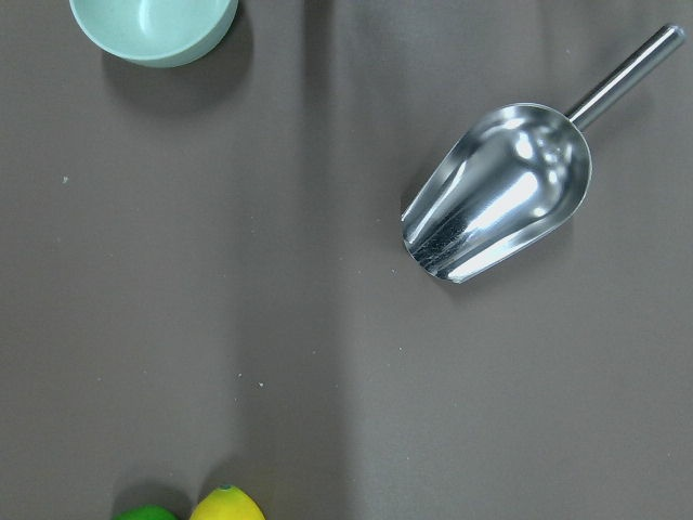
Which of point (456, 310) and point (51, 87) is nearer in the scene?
point (456, 310)

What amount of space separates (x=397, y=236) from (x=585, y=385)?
187 mm

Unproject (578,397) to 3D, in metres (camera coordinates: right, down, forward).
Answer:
(0.181, 0.109, 0.391)

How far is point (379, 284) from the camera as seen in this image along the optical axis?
410mm

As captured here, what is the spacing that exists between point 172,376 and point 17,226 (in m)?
0.192

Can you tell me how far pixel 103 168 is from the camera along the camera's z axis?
435 mm

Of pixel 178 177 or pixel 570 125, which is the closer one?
pixel 570 125

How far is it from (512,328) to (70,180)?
15.56 inches

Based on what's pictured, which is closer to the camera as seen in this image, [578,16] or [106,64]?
[578,16]

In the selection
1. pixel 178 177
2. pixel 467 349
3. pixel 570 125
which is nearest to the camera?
pixel 570 125

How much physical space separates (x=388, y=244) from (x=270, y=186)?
110 millimetres

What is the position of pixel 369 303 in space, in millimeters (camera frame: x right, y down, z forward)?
(18, 37, 410)

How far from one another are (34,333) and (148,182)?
0.542 feet

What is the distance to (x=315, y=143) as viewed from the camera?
41.9 cm

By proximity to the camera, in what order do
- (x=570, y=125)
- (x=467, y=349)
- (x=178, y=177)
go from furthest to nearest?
(x=178, y=177) → (x=467, y=349) → (x=570, y=125)

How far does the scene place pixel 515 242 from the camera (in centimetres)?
37.5

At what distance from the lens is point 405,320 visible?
40.6 centimetres

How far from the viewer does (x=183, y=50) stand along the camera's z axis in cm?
37.6

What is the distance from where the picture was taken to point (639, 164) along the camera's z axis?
394mm

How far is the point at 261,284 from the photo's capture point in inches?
16.47

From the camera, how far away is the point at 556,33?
1.330 ft

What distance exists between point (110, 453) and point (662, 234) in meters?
0.484

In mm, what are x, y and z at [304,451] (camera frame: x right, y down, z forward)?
(-35, 158, 409)
